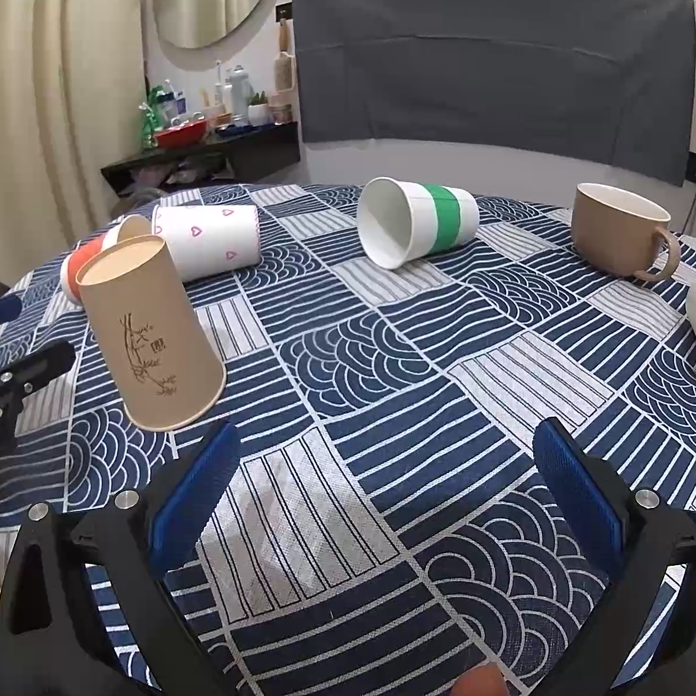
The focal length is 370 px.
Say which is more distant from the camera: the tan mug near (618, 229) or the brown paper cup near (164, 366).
The tan mug

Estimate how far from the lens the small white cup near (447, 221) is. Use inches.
11.2 in

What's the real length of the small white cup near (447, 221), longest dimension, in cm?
10.5 cm

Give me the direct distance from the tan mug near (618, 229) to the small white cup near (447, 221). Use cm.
15.1 cm

